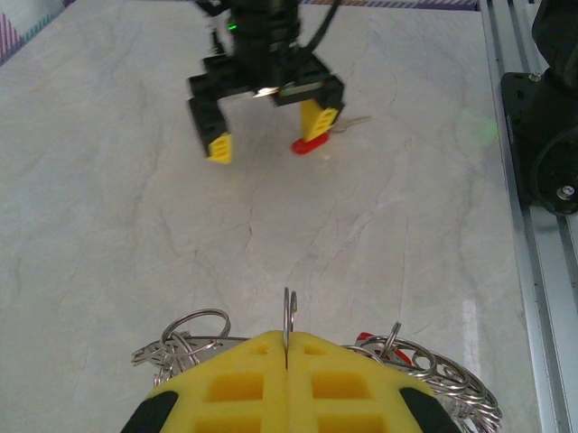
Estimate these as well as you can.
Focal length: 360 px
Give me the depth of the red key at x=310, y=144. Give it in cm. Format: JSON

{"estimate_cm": 39.1}

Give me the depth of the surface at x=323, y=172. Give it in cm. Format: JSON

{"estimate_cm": 37.3}

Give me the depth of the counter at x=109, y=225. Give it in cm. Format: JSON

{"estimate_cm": 35.4}

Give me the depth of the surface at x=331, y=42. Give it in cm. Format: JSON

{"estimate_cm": 51.0}

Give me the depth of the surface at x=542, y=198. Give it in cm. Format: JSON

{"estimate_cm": 32.2}

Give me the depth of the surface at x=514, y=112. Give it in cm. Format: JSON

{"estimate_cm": 39.3}

